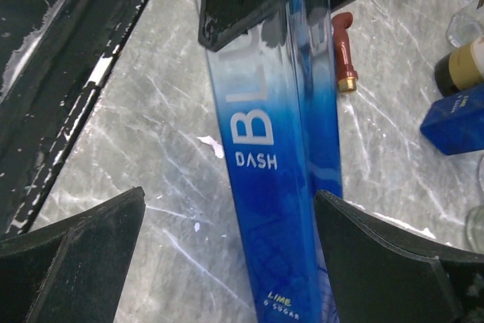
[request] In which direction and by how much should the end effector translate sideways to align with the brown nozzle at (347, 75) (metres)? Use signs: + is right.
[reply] 0.13
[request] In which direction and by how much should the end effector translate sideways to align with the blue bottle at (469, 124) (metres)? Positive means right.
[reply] 0.28
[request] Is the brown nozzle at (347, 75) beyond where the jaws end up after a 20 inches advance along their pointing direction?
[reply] No.
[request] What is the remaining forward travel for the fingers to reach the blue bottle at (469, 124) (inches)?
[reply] 7
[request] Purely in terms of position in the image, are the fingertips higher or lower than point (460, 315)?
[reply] Higher.
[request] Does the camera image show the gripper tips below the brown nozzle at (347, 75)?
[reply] Yes.
